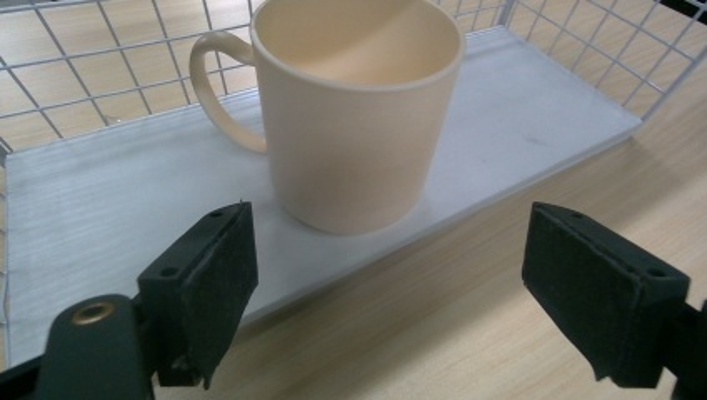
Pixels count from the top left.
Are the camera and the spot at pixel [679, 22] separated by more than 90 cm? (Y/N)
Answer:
N.
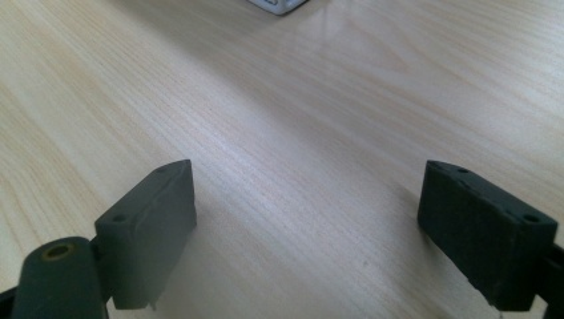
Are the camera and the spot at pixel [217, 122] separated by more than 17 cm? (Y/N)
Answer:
N.
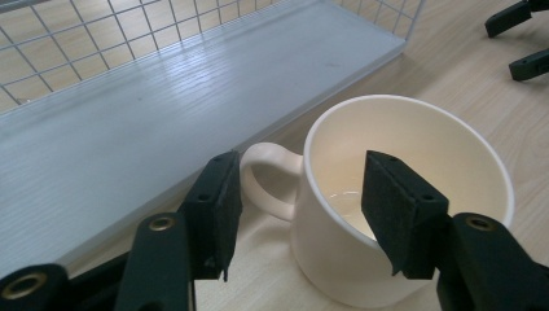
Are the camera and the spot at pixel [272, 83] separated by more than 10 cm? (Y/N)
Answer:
Y.
